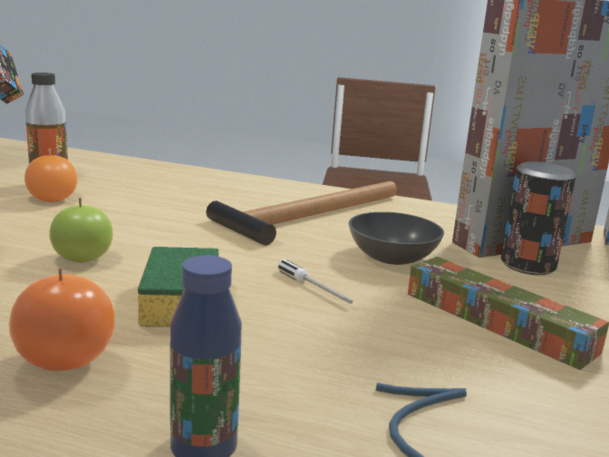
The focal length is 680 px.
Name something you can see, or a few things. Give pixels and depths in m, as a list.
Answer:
- screwdriver [304, 277]: 0.715 m
- can [537, 218]: 0.758 m
- bottle [205, 362]: 0.414 m
- hammer [292, 210]: 0.894 m

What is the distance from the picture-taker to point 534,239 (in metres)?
0.767

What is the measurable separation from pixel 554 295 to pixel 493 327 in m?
0.134

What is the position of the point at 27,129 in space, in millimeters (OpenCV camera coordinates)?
(-380, -136, 937)

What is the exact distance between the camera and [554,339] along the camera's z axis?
0.595 metres

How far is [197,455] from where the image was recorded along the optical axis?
1.435 ft

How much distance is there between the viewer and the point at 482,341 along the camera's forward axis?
623 mm

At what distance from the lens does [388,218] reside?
0.849 meters

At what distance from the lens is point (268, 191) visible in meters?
1.033

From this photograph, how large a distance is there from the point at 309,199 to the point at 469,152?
0.227 metres

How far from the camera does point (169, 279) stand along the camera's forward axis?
0.617 m

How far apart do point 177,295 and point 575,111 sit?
53.2 cm

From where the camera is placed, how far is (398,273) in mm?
763

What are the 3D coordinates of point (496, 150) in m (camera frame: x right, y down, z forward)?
(0.223, -0.090, 0.780)
